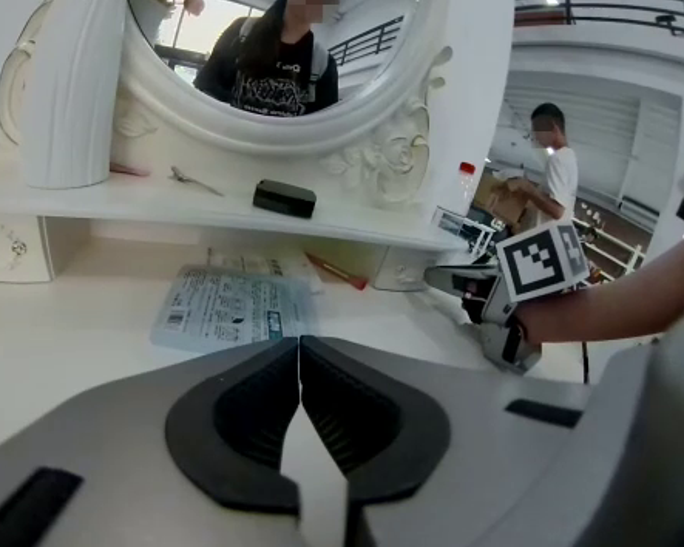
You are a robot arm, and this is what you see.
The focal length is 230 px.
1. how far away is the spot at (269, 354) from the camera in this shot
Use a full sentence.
The estimated depth of the spot at (269, 354) from the camera is 0.092m.
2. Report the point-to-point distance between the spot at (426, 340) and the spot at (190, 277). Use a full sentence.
The spot at (426, 340) and the spot at (190, 277) are 0.275m apart.
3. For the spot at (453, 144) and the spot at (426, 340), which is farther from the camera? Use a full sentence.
Of the spot at (453, 144) and the spot at (426, 340), the one sitting further away is the spot at (453, 144).
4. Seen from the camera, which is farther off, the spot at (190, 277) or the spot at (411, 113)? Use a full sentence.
Of the spot at (190, 277) and the spot at (411, 113), the one with the larger depth is the spot at (411, 113).
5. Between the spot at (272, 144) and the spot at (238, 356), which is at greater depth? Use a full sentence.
Measured from the camera, the farther of the spot at (272, 144) and the spot at (238, 356) is the spot at (272, 144).
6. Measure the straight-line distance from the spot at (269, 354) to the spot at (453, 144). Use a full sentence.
Measured point to point, the spot at (269, 354) and the spot at (453, 144) are 0.521m apart.
